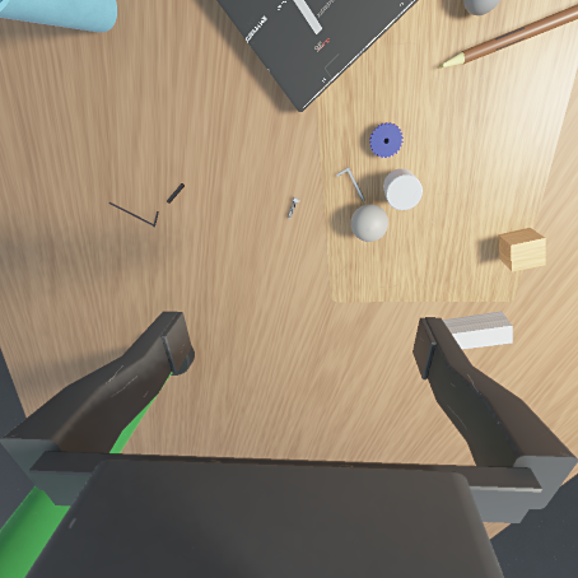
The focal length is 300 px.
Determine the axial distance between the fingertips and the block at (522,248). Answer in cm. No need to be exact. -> About 19 centimeters along the axis.
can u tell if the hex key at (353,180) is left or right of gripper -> Right, that's it.
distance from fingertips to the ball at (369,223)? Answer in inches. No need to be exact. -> 8 inches in a straight line.
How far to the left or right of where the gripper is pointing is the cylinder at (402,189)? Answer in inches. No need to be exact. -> Just about 4 inches to the right.
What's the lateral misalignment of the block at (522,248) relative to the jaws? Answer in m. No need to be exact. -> Around 0.23 meters to the right.
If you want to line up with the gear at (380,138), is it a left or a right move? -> The answer is right.
